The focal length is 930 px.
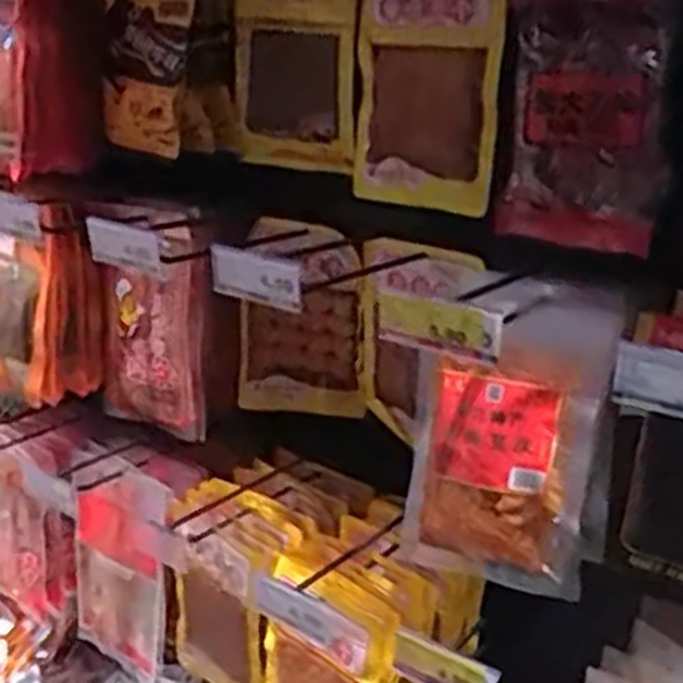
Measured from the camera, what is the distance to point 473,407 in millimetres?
846

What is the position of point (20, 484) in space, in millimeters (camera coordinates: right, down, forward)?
(-434, 194, 1228)

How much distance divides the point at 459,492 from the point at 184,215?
0.483 m

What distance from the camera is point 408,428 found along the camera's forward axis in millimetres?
1119

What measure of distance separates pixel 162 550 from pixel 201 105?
0.522 metres

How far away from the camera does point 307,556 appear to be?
1.032 meters

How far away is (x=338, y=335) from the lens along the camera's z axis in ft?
3.740

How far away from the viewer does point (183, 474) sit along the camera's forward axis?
1.181 meters

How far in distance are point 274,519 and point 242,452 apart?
0.136 metres

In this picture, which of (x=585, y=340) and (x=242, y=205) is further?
(x=242, y=205)

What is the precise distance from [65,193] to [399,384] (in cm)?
49.0

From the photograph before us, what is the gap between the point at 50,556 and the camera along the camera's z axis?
4.237 feet

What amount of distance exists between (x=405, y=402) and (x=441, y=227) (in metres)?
0.222

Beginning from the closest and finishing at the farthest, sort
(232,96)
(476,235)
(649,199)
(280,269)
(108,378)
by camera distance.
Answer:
(280,269) → (649,199) → (476,235) → (232,96) → (108,378)

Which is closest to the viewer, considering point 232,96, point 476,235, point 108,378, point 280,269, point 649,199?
point 280,269

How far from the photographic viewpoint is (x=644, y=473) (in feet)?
3.038

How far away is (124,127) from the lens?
3.686 feet

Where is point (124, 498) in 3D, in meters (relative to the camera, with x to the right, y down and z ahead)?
(-0.279, 0.202, 1.178)

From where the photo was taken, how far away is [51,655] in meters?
1.415

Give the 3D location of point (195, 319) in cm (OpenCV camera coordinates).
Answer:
(-18.1, -2.8, 113.8)

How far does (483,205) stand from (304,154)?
9.02 inches

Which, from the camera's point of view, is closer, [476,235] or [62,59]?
[476,235]

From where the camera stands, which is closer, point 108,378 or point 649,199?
point 649,199
